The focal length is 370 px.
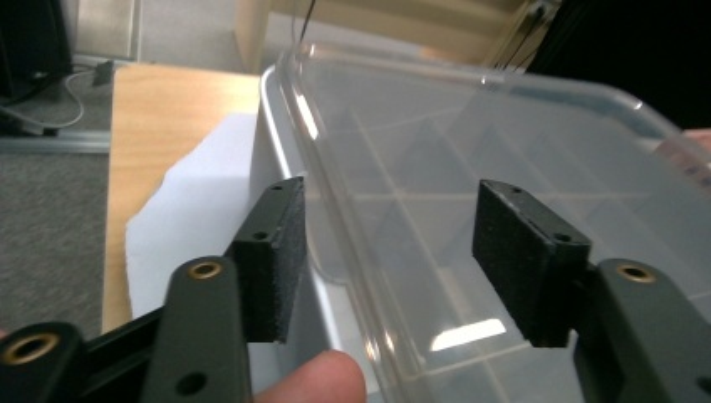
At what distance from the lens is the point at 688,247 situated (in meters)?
0.230

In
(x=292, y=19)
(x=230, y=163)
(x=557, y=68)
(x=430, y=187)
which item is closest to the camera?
(x=430, y=187)

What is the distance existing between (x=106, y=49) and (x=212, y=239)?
5.094 feet

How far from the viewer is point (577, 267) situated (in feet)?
0.240

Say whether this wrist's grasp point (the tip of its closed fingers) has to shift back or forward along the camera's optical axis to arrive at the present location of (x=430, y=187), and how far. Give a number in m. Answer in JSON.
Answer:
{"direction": "forward", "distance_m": 0.080}

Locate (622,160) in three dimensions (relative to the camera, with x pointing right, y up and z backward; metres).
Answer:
(0.197, 0.030, -0.266)

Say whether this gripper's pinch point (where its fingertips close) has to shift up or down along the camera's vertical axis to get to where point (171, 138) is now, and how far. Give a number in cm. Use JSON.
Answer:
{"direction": "up", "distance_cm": 5.2}

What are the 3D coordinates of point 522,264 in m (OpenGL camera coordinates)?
(0.037, -0.014, -0.081)

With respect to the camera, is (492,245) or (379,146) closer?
(492,245)

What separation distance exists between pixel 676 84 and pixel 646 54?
5.75 inches

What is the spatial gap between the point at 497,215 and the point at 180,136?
0.240 m

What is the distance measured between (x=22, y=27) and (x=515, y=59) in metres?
1.969

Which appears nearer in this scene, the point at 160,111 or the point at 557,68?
the point at 160,111

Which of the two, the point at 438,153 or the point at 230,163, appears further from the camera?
the point at 230,163

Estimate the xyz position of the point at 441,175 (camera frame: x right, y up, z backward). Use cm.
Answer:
(4.8, 1.4, -20.3)

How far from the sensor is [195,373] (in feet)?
0.158

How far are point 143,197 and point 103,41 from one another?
5.086 feet

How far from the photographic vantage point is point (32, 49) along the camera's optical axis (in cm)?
105.2

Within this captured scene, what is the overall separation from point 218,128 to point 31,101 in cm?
122.6

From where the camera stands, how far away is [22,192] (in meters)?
0.880

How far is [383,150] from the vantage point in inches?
7.80

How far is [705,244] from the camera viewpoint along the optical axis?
0.768 ft

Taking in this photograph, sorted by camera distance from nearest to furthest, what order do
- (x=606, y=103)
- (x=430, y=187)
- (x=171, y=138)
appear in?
(x=430, y=187) → (x=171, y=138) → (x=606, y=103)

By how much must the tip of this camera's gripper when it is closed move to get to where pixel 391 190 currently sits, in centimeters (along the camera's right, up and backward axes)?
(0.8, 1.3, -6.8)

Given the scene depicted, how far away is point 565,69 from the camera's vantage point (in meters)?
1.478

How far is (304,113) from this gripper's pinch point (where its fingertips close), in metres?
0.074

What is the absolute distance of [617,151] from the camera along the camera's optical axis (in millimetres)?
271
